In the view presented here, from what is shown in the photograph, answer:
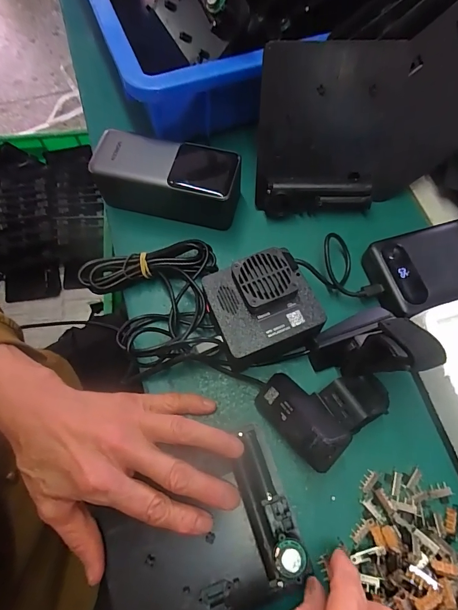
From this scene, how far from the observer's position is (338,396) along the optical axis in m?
0.258

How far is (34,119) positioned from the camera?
141.7cm

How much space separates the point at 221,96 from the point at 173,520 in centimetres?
34.1

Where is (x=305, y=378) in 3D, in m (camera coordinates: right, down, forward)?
(0.063, 0.061, 0.290)

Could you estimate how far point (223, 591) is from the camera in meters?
0.235

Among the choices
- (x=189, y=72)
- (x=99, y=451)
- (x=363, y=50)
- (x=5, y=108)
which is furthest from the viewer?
(x=5, y=108)

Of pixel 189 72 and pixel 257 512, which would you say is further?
pixel 189 72

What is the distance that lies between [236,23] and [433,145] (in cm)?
19.9

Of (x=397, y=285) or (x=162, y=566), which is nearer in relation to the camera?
(x=162, y=566)

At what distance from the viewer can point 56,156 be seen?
959mm

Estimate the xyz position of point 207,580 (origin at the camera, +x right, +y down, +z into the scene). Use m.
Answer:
(-0.015, 0.185, 0.237)

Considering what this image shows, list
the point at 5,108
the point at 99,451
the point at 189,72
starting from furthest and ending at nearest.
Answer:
the point at 5,108
the point at 189,72
the point at 99,451

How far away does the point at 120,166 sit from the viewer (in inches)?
11.97

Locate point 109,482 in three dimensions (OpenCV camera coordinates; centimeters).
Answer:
(-7.5, 11.2, 22.1)

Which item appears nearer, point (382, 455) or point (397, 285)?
point (382, 455)

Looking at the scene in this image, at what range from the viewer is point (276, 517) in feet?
0.814

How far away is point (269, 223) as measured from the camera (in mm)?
342

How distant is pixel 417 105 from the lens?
0.293m

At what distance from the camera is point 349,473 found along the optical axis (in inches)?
10.21

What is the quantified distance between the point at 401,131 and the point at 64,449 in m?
0.367

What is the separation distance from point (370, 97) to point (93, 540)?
0.388 meters

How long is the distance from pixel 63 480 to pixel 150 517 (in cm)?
6.2

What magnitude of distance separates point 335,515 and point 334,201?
26.0 cm
